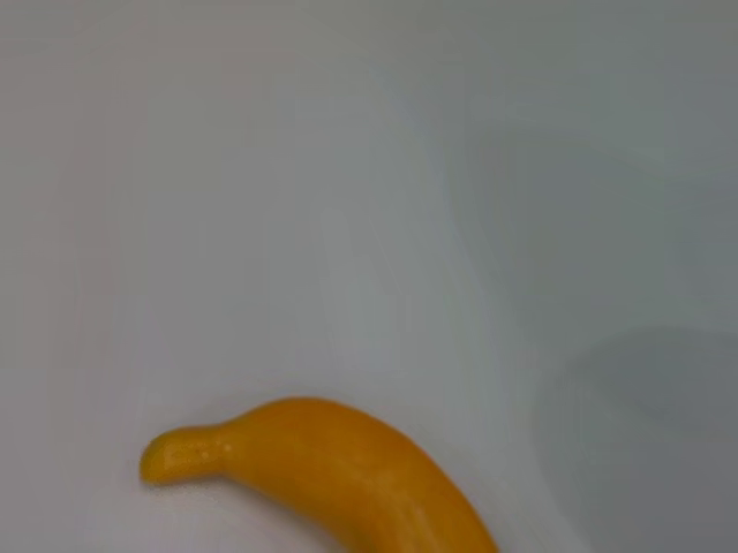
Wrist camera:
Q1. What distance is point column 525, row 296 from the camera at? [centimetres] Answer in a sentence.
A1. The range from the camera to point column 525, row 296 is 31.6 centimetres.

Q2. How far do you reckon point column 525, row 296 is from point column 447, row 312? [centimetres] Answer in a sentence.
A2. In the real scene, point column 525, row 296 and point column 447, row 312 are separated by 4.0 centimetres, point to point.

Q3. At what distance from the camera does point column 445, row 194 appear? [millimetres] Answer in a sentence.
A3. Point column 445, row 194 sits 345 millimetres from the camera.

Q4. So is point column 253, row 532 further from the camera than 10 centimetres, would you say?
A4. yes

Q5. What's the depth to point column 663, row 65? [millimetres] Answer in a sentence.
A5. The distance between the lens and point column 663, row 65 is 458 millimetres.

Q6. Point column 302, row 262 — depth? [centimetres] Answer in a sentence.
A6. In camera coordinates, point column 302, row 262 has a depth of 30.3 centimetres.

